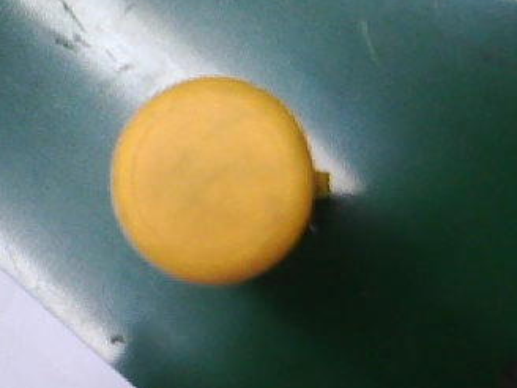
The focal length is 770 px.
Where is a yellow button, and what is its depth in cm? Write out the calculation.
Position in the image: (213, 180)
Edges: (141, 108), (286, 253)
Size in pixels = √((286 − 141)² + (253 − 108)²) = 205 px
Physical size ≈ 2.7 cm
Distance = focal length × physical size ÷ size in pixels = 770 × 2.7 ÷ 205 = 10.1 cm
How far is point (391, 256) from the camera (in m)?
0.211
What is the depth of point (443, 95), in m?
0.209
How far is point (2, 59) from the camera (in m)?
0.222
